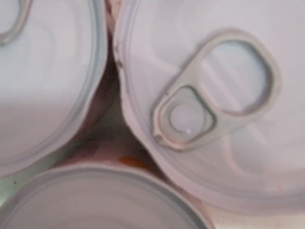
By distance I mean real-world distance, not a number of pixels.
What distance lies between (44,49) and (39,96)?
12 millimetres

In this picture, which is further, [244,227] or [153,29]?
[244,227]

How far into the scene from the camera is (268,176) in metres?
0.076

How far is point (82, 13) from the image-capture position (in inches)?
2.67

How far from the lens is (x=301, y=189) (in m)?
0.076

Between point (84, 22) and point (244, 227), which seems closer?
point (84, 22)

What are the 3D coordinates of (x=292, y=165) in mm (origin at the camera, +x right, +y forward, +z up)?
(34, 76, -12)

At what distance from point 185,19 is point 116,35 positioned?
1.8 centimetres

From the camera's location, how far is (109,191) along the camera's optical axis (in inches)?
2.54

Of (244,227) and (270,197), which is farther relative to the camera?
(244,227)

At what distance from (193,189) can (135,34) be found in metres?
0.041

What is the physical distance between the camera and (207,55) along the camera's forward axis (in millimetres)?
71

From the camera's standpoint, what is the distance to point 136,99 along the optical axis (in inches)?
2.80

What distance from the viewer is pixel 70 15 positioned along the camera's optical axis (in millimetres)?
68

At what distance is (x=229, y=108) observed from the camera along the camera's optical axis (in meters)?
0.073

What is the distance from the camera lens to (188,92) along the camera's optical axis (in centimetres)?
7.2

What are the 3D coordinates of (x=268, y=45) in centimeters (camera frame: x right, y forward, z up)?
(2.8, 7.2, 1.6)

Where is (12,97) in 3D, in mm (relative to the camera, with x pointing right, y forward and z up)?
(-39, 69, 5)

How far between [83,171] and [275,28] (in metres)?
0.057

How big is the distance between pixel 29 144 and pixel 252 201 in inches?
2.41
